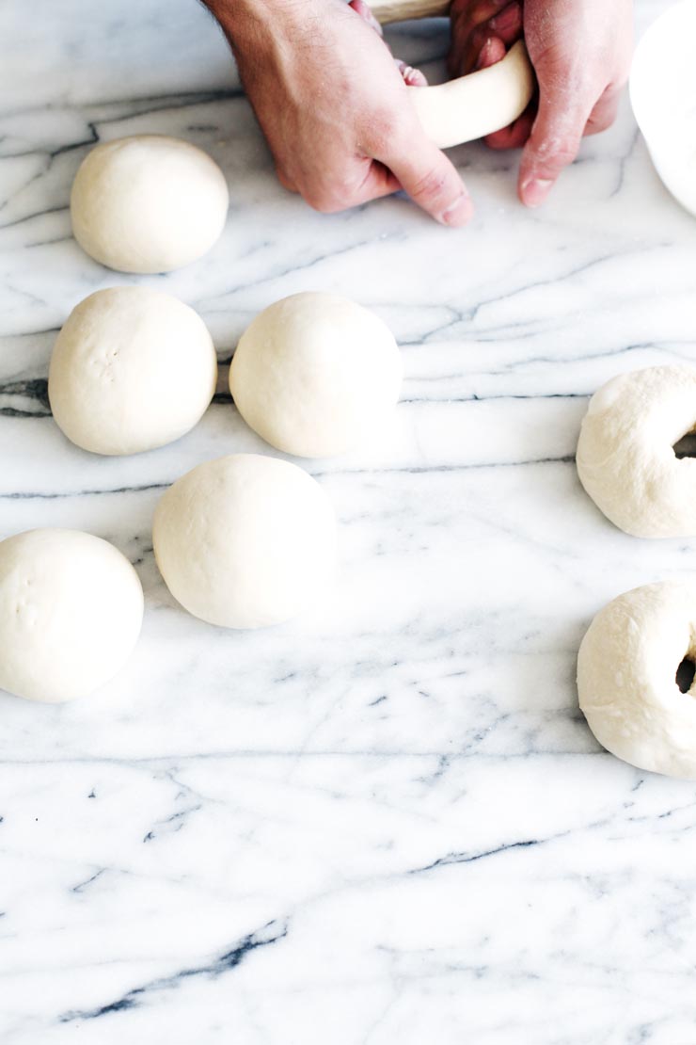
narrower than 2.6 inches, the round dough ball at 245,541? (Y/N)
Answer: N
